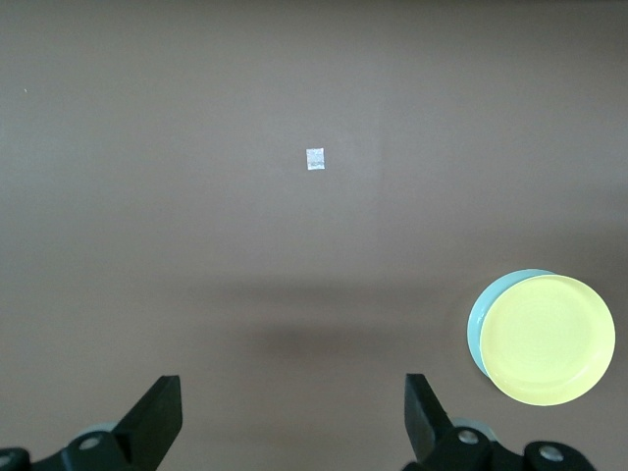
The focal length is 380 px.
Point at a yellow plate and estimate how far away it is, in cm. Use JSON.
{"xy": [548, 329], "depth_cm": 53.4}
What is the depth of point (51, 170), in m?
0.549
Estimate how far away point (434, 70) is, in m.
0.526
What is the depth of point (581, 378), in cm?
53.7
